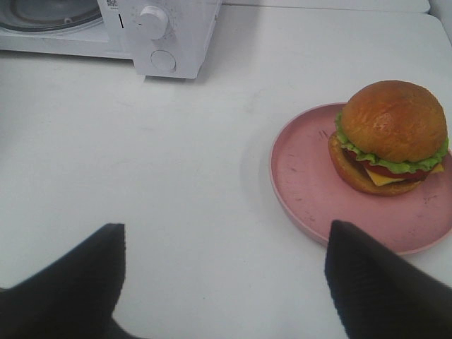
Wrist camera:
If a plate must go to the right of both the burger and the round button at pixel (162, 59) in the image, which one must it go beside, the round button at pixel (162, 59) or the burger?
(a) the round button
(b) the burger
(b) the burger
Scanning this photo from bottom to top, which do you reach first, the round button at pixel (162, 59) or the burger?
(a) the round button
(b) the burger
(b) the burger
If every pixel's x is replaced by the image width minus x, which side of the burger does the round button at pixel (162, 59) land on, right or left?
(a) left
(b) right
(b) right
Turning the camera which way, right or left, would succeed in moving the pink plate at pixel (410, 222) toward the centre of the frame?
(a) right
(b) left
(a) right
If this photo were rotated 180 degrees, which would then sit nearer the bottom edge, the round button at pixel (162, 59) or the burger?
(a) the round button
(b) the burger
(a) the round button
